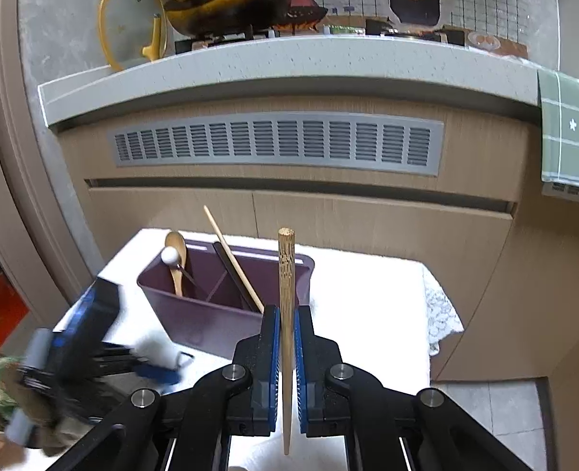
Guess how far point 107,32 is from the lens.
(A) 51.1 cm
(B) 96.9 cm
(A) 51.1 cm
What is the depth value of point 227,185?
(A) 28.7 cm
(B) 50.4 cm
(B) 50.4 cm
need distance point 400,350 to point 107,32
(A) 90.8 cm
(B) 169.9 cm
(A) 90.8 cm
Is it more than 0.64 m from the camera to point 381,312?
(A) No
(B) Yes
(A) No
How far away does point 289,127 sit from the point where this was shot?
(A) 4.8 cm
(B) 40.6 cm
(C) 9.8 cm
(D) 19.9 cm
(B) 40.6 cm
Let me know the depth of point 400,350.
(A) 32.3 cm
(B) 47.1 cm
(A) 32.3 cm
